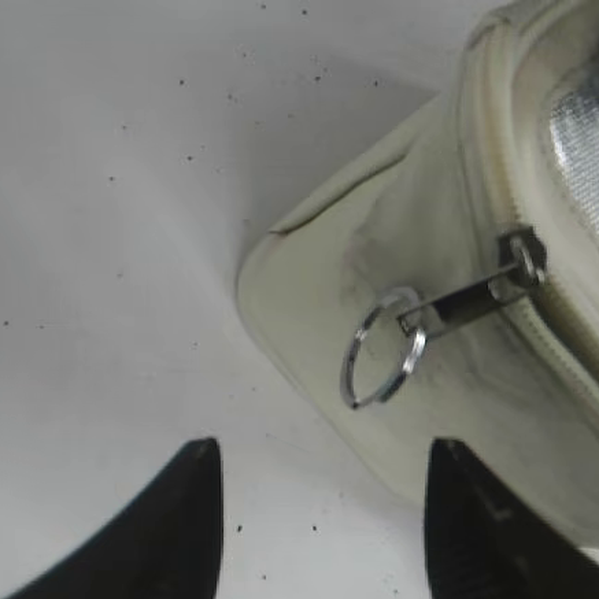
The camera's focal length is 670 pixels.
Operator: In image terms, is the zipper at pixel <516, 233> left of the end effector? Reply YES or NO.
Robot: NO
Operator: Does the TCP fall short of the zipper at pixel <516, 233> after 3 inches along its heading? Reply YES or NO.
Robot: NO
